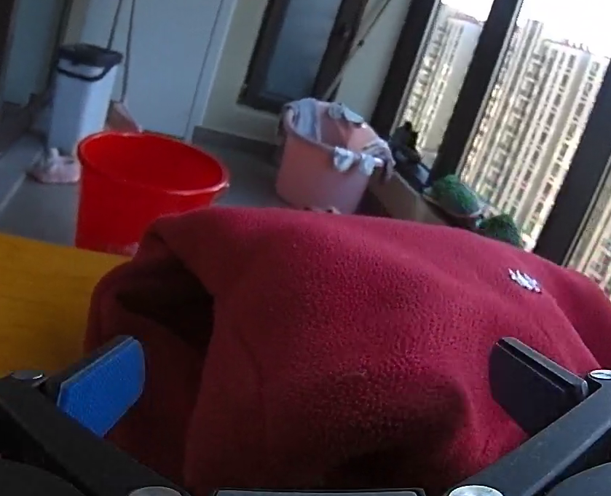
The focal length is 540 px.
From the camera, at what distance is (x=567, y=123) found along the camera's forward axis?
1.44 metres

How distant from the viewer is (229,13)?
84.81 inches

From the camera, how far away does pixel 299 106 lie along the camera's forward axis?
7.122ft

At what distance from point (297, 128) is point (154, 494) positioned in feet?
7.02

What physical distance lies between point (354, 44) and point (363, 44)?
0.164 ft

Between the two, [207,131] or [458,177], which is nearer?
[458,177]

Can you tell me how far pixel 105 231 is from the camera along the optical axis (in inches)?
41.93

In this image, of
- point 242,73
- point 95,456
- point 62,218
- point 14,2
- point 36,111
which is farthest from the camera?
point 242,73

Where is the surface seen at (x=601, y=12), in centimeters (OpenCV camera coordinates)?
(87.0, -67.3, 131.9)

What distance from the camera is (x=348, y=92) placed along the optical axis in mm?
2459

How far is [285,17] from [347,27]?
0.28 metres

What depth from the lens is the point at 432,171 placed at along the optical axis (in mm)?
2049

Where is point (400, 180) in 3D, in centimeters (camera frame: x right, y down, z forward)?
(36.9, -26.3, 210.6)

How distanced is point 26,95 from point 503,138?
1853 mm

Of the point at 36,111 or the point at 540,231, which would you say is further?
the point at 36,111

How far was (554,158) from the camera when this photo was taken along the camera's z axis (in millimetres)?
1479

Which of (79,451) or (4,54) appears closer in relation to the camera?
(79,451)

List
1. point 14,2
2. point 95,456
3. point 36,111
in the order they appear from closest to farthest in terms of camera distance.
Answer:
point 95,456 < point 14,2 < point 36,111

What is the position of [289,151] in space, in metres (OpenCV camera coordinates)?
(-0.062, -0.367, 2.076)

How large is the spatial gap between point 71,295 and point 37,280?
2.5 centimetres

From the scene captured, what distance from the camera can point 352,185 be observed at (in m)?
1.99

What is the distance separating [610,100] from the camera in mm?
1212

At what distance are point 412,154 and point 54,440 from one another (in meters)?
2.26
